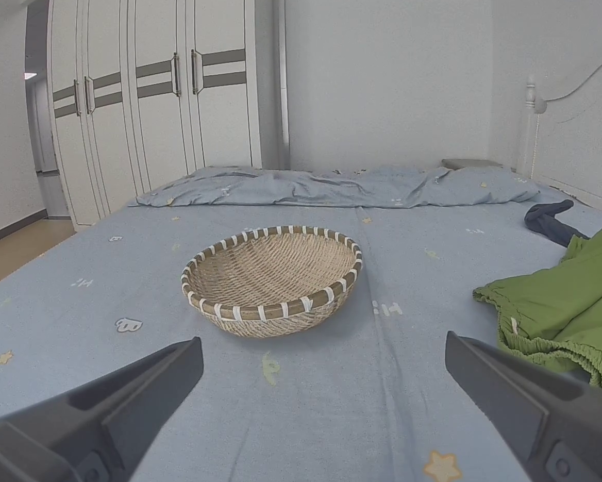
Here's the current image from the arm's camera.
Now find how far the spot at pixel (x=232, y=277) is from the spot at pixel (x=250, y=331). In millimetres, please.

roughly 193mm

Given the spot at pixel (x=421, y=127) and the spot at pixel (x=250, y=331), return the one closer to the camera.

the spot at pixel (x=250, y=331)

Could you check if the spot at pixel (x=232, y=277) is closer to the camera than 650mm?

yes

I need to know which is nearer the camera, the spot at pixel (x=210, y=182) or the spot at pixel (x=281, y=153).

the spot at pixel (x=210, y=182)

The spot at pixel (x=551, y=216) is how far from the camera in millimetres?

roughly 580mm

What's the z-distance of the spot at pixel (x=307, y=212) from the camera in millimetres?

roughly 838mm

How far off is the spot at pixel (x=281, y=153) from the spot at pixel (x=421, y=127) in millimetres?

roughly 1023mm

